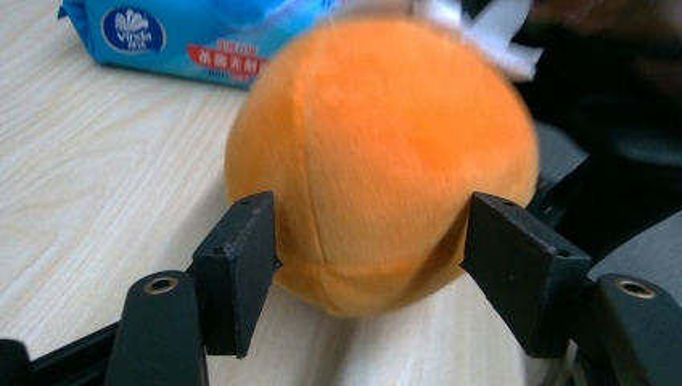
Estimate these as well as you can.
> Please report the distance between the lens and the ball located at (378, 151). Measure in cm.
Somewhere near 10.8 cm.
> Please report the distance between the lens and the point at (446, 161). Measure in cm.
Somewhere near 9.4 cm.
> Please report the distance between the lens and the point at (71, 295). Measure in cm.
Somewhere near 14.4 cm.
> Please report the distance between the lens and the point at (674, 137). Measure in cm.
Somewhere near 27.5 cm.
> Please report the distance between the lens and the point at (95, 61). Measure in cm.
Somewhere near 23.5 cm.
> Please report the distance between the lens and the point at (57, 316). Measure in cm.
Somewhere near 13.8 cm.
